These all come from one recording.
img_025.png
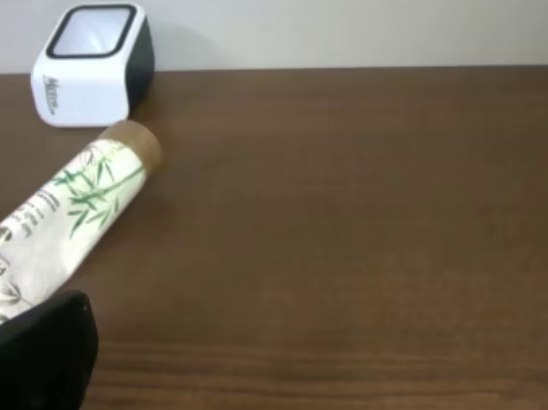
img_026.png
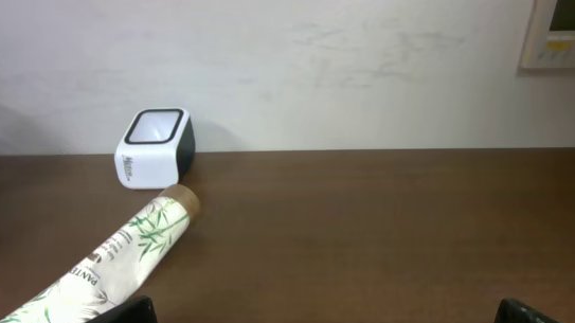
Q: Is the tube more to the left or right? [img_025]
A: Left.
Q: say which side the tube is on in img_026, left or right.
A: Left.
